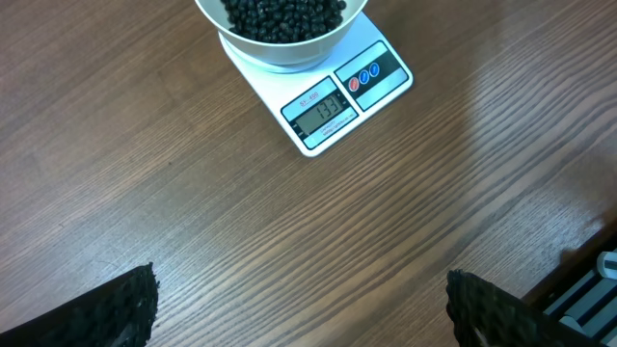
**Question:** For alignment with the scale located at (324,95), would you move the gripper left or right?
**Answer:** right

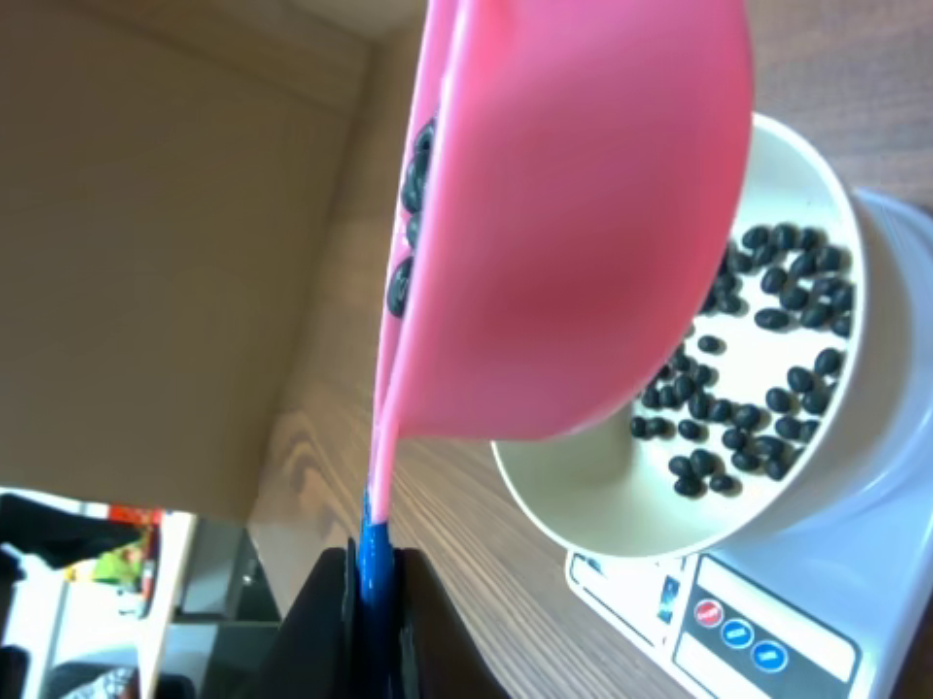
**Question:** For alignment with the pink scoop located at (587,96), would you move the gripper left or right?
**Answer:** right

